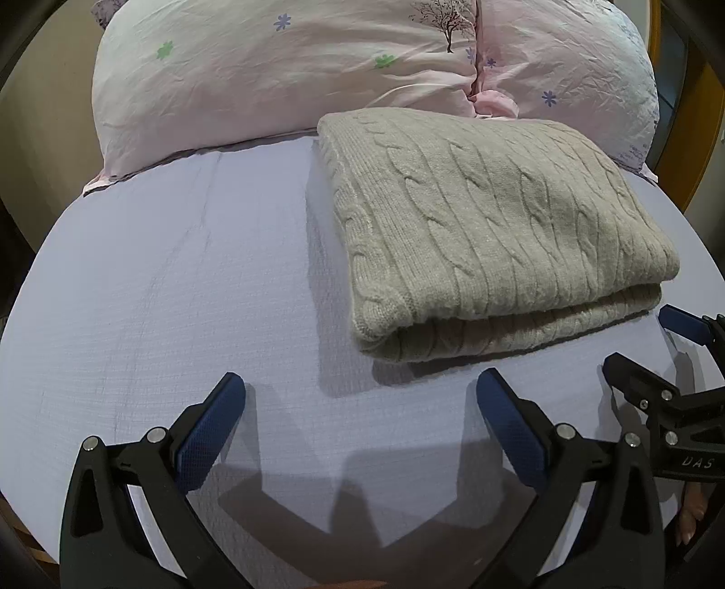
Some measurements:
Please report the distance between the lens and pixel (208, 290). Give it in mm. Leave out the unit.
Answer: 137
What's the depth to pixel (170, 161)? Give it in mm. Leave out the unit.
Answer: 251
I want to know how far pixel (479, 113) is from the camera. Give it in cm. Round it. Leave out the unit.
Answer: 29
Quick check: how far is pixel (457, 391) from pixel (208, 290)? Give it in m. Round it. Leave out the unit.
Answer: 0.14
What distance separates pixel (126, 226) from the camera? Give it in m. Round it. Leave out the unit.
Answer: 0.18
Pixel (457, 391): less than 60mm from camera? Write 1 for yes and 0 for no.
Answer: 0
